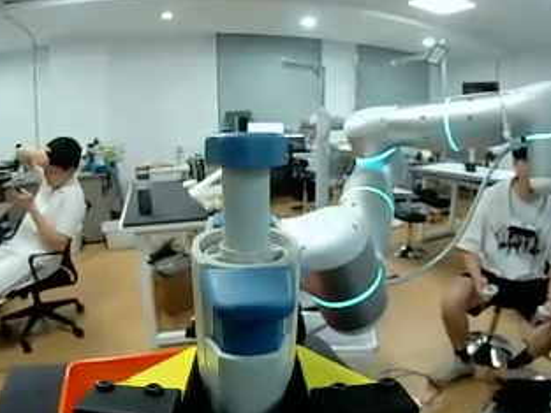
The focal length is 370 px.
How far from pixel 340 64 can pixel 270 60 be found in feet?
4.113

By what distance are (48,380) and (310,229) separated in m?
0.593

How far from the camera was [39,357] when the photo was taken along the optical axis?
1691 millimetres

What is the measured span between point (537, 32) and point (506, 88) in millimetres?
1625

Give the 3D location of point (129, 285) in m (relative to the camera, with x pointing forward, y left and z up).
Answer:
(2.759, 1.150, -0.632)

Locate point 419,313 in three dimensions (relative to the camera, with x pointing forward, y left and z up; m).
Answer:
(2.317, -0.982, -0.714)

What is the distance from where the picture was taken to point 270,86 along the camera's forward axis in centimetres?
550.5

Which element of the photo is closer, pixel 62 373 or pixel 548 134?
pixel 548 134

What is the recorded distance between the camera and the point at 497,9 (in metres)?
3.417

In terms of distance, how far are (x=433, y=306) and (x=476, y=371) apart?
805 mm

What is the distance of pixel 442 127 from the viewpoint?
0.619 meters

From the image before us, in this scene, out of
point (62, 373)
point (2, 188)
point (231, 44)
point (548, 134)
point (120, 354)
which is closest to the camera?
point (548, 134)

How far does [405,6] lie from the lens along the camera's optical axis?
382.6 cm

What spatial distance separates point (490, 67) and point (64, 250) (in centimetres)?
696.7

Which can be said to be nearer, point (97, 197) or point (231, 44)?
point (97, 197)

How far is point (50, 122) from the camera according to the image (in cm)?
434.6

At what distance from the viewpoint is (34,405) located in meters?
0.503

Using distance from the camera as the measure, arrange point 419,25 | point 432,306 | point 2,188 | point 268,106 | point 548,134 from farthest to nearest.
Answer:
point 268,106, point 419,25, point 2,188, point 432,306, point 548,134

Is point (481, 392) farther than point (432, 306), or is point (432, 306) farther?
point (432, 306)

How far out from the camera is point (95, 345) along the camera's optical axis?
1901 millimetres

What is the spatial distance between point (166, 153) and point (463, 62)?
571.9 cm

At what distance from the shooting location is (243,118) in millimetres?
5282

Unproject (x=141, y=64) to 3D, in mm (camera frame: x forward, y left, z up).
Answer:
(4680, 1819, 1993)
